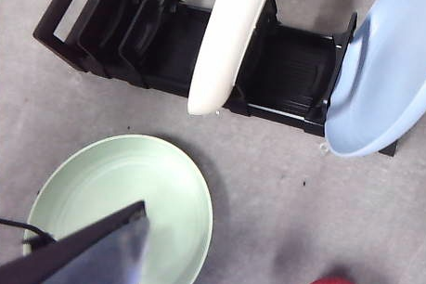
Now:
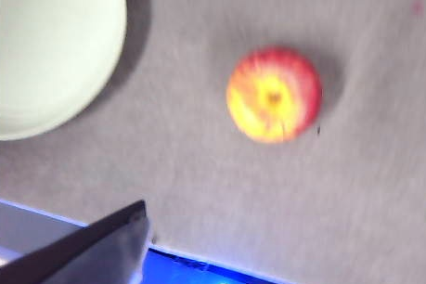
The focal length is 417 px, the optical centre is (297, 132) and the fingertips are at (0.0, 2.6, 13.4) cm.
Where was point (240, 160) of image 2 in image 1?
out of view
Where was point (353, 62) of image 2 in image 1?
out of view
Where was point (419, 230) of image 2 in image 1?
out of view
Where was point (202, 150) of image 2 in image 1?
out of view
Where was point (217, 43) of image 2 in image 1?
[282, 254]
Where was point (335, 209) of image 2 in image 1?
out of view
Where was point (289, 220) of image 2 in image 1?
out of view
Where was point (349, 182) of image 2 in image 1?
out of view
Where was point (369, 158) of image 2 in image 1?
out of view
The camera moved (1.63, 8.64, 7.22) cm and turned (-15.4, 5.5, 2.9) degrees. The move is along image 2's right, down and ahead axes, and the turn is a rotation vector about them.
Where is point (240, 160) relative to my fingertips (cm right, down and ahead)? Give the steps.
Same point in image 1: out of view, so can't triangulate
Estimated depth ≈ 35.2 cm
Right of the camera = (x - centre x) × depth / focal length = (240 - 297) × 35.2 / 417 = -4.8 cm
Down from the camera = (y - centre y) × depth / focal length = (160 - 132) × 35.2 / 417 = 2.4 cm
Offset = (right, down, depth) - fingertips = (-4.8, 2.4, 35.2) - (0.0, 2.6, 13.4) = (-4.8, -0.2, 21.8) cm
If I closed now, would that point be between the fingertips? no
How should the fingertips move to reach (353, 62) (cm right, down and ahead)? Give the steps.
Same point in image 1: out of view, so can't triangulate
Estimated depth ≈ 35.3 cm
Right of the camera = (x - centre x) × depth / focal length = (353 - 297) × 35.3 / 417 = 4.7 cm
Down from the camera = (y - centre y) × depth / focal length = (62 - 132) × 35.3 / 417 = -5.9 cm
Offset = (right, down, depth) - fingertips = (4.7, -5.9, 35.3) - (0.0, 2.6, 13.4) = (4.7, -8.5, 21.9) cm
If I closed now, would that point be between the fingertips? no
